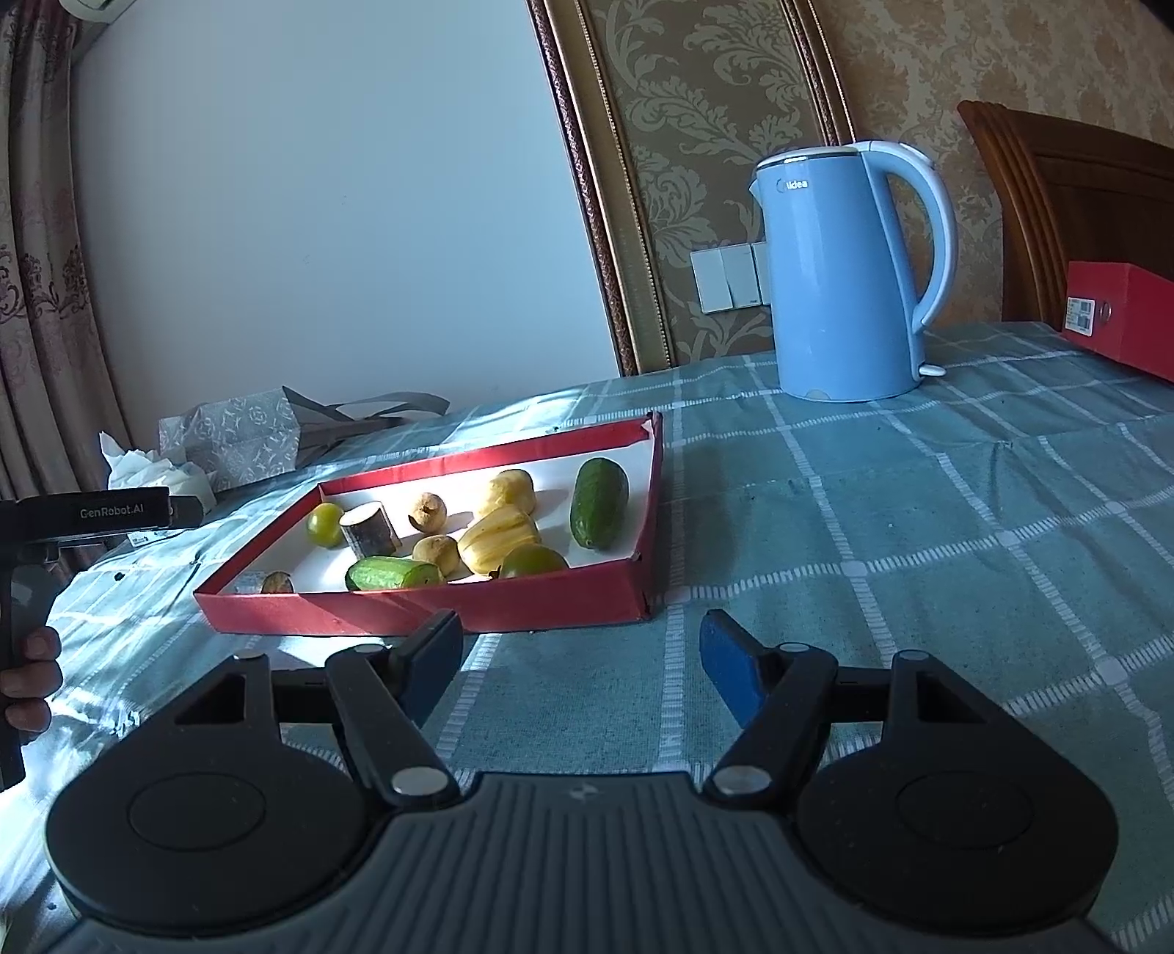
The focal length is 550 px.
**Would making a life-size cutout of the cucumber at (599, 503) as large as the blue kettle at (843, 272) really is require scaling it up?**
Yes.

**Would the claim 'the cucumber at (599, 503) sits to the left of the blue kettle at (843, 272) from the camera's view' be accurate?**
Yes.

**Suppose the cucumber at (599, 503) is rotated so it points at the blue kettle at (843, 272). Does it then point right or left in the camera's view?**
Right.

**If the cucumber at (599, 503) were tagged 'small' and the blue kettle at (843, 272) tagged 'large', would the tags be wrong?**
No.

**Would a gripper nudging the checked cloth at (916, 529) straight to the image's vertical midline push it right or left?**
Left.

